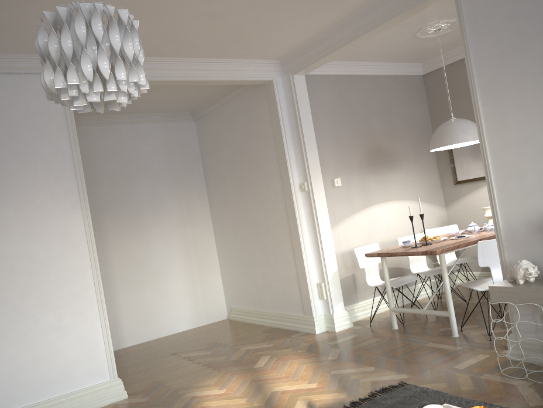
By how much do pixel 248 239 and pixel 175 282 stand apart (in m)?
1.19

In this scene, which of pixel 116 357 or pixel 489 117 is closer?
pixel 489 117

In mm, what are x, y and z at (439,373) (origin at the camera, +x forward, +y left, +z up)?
(3522, -1148, -1152)

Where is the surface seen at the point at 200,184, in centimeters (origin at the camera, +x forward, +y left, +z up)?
(693, 94, 26)

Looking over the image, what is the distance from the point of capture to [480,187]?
6.04m

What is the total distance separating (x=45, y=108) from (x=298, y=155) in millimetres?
2420

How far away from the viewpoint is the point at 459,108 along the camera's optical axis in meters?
6.15

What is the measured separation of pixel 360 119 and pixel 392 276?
181 centimetres

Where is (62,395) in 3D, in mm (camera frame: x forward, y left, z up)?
(3942, 1596, -1458)

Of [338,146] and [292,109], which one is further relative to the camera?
[338,146]

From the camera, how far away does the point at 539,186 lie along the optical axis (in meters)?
3.26

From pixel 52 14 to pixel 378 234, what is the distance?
467cm

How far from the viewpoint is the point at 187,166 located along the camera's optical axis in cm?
686

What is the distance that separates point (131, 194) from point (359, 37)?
344 centimetres

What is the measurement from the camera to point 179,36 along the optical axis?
4.16 m

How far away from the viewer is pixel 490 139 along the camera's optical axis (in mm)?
3506

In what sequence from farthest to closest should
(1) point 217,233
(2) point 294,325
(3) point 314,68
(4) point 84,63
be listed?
1. (1) point 217,233
2. (2) point 294,325
3. (3) point 314,68
4. (4) point 84,63

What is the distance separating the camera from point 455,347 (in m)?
4.02

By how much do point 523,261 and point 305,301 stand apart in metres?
2.57

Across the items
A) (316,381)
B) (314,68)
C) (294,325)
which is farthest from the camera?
(294,325)

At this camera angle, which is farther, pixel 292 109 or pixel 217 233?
pixel 217 233

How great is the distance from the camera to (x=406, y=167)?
244 inches

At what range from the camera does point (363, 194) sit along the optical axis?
5.80 metres
